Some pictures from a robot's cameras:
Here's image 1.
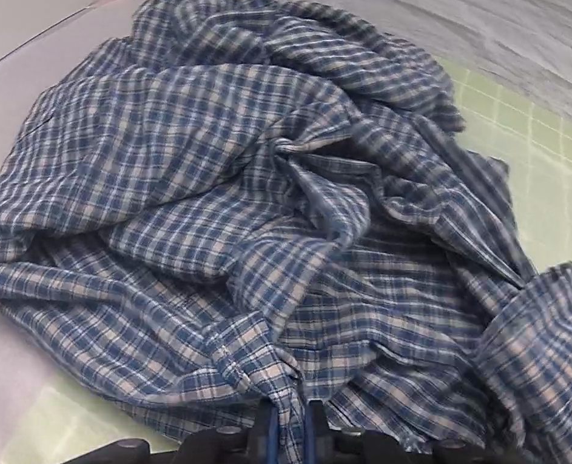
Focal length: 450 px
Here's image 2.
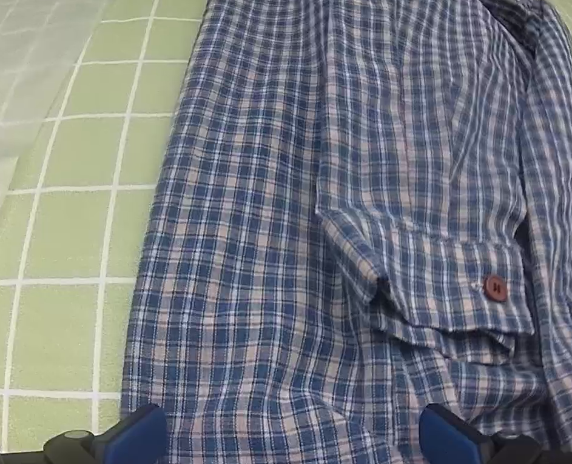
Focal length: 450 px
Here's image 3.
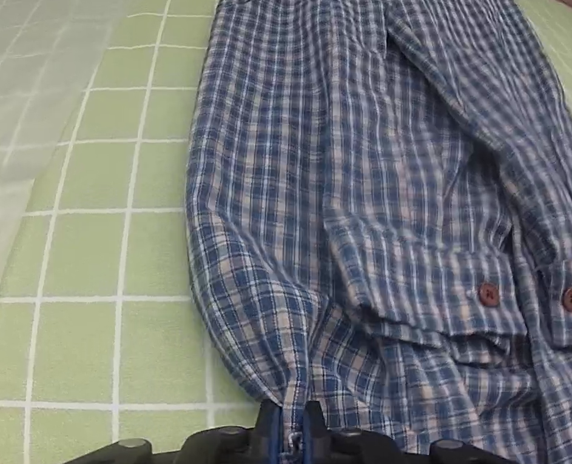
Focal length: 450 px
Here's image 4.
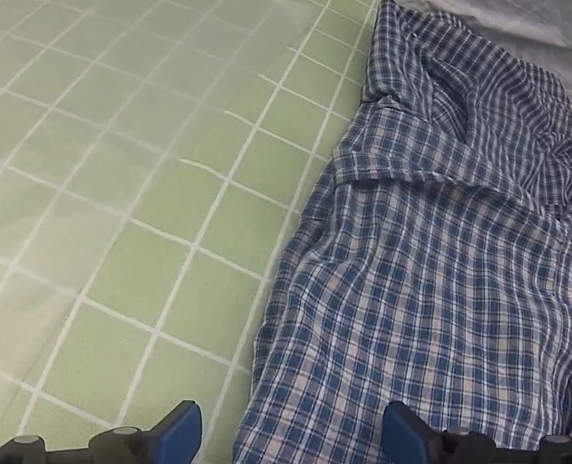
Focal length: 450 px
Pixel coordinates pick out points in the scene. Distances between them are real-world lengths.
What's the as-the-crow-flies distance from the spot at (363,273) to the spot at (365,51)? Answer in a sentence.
Between the spot at (363,273) and the spot at (365,51), the distance is 23.5 cm.

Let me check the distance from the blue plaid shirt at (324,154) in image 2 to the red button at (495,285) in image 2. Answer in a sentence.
The blue plaid shirt at (324,154) in image 2 and the red button at (495,285) in image 2 are 9.4 cm apart.

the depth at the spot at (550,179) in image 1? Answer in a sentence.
Seen from the camera, the spot at (550,179) in image 1 lies at a depth of 34.8 cm.

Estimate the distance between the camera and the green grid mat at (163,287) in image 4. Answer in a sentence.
The range from the camera to the green grid mat at (163,287) in image 4 is 20.4 cm.

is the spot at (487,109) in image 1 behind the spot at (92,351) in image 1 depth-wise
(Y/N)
Y

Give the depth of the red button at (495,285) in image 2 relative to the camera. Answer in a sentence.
Along the camera's viewing axis, the red button at (495,285) in image 2 is 18.0 cm out.

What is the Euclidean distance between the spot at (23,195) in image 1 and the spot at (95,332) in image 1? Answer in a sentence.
The spot at (23,195) in image 1 and the spot at (95,332) in image 1 sit about 9.0 cm from each other.

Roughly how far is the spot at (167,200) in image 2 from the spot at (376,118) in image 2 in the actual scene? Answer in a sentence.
The spot at (167,200) in image 2 and the spot at (376,118) in image 2 are 10.5 cm apart.

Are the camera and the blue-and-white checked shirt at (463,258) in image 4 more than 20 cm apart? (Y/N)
Y

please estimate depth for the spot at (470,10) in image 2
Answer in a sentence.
The camera sees the spot at (470,10) in image 2 at a depth of 27.4 cm.

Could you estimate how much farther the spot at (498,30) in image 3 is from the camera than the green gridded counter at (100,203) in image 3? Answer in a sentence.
The front-to-back separation from the green gridded counter at (100,203) in image 3 back to the spot at (498,30) in image 3 is 11.5 cm.

